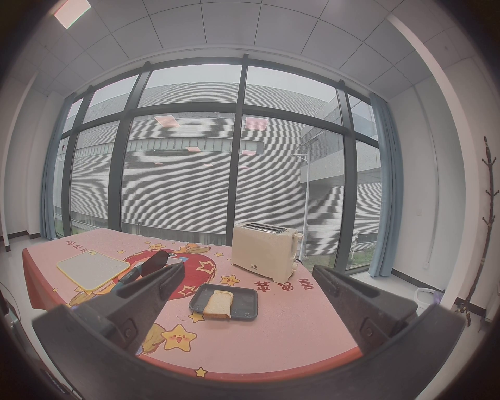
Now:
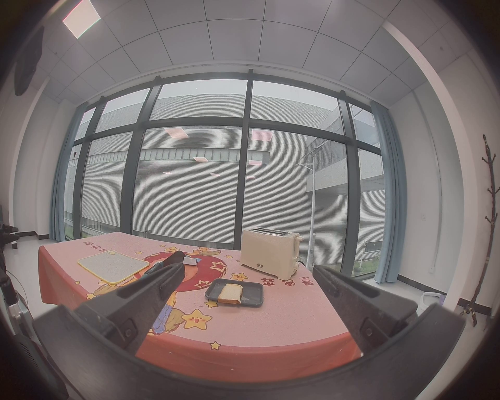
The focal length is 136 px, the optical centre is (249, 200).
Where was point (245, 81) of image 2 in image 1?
[240, 66]
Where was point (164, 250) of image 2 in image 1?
[148, 248]
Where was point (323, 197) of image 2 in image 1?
[317, 188]
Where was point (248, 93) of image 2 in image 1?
[242, 79]
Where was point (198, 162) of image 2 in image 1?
[190, 152]
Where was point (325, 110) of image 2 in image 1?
[321, 101]
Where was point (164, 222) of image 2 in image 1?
[153, 215]
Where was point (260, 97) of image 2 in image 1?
[255, 86]
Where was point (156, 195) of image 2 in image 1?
[145, 188]
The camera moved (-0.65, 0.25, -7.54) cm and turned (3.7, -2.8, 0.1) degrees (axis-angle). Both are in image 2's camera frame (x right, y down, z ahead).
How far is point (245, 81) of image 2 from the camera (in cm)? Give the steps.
Match in image 1: (240, 66)
Lens distortion: too large to triangulate
Depth ~ 158.7 cm
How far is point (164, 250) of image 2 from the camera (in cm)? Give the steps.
Match in image 1: (148, 248)
Lens distortion: too large to triangulate
Depth ~ 61.3 cm
